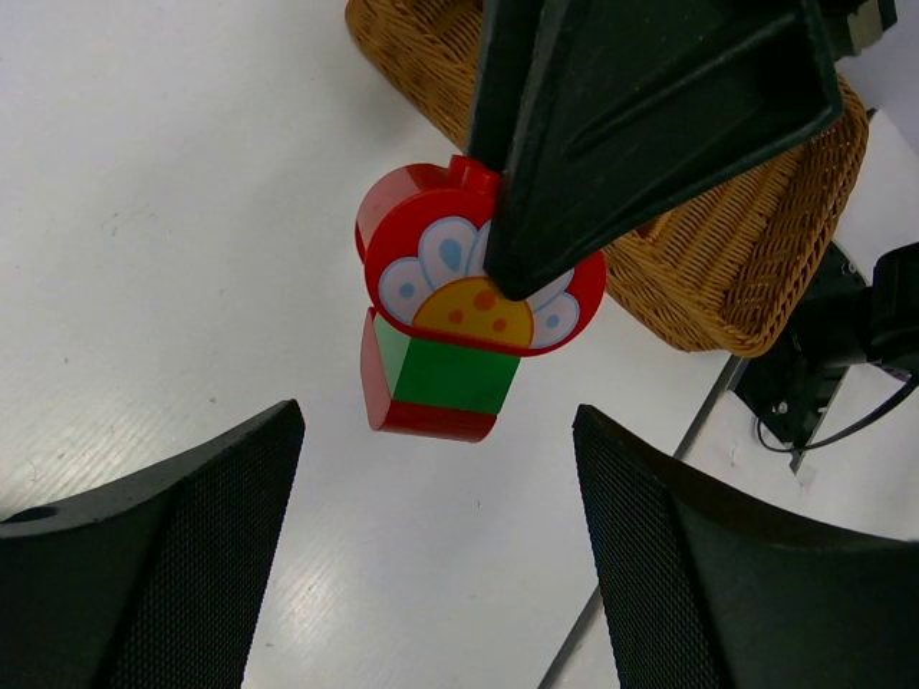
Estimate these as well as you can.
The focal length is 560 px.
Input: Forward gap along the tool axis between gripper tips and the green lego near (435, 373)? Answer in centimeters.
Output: About 0.7 centimeters, forward only.
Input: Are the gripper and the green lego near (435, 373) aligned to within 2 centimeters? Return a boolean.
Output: true
